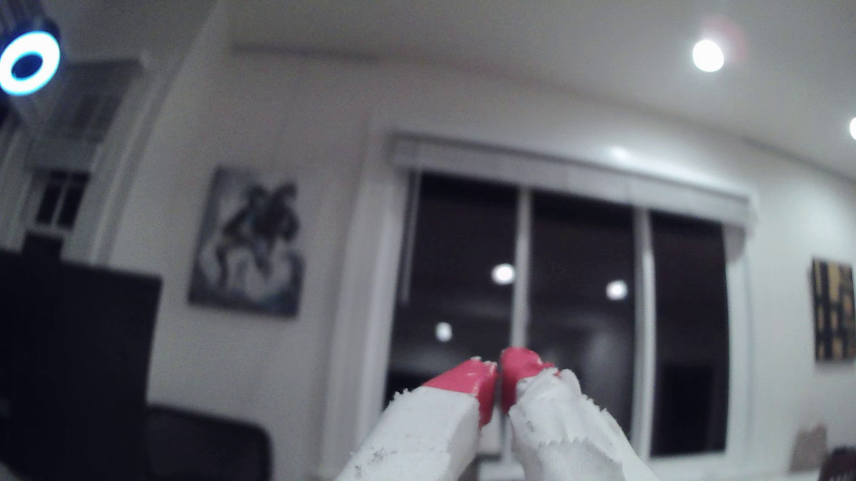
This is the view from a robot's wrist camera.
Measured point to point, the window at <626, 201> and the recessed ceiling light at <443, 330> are 649 millimetres apart.
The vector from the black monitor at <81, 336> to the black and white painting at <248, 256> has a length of 800 millimetres.
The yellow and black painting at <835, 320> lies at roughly 1525 millimetres from the camera.
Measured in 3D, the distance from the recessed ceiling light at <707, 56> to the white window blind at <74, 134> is 1863 millimetres.
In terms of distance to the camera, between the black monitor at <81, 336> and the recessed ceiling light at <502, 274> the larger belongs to the recessed ceiling light.
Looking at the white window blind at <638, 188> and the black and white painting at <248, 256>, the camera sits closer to the black and white painting.
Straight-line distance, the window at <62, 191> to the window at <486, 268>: 1208 millimetres.
